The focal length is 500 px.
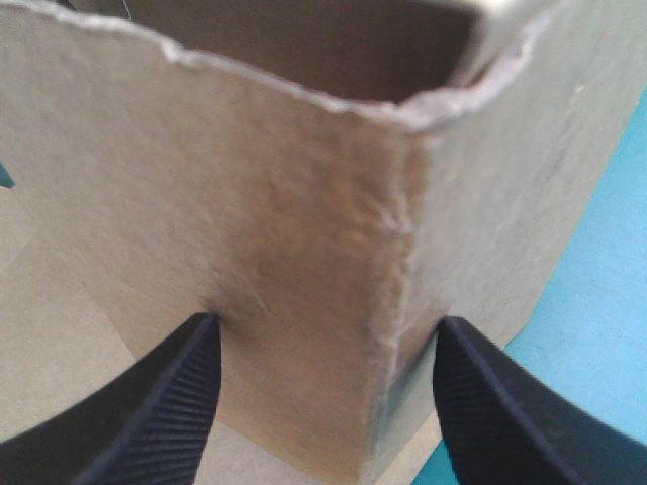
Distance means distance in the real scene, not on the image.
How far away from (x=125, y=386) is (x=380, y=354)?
46 mm

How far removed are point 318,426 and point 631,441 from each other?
9.6 centimetres

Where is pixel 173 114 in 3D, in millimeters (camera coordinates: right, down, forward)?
(-23, -16, 79)

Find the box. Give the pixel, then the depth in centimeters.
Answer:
[252,252], 9.4 centimeters

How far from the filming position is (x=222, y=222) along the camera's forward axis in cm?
9.3

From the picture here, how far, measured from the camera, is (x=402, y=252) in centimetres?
7.5

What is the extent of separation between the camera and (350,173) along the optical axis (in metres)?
0.066

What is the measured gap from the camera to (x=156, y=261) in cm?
12.9

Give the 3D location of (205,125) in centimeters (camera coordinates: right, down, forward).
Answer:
(-1.8, -1.4, 7.6)

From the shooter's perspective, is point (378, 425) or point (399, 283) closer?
point (399, 283)

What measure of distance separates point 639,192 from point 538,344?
85mm

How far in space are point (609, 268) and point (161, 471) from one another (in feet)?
0.680

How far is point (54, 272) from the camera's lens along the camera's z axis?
0.996 feet

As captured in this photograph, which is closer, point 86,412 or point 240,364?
point 86,412

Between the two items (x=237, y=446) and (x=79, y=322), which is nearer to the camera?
(x=237, y=446)

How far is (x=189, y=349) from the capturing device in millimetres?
98

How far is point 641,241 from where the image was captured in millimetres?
222

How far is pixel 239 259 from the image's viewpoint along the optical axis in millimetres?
100
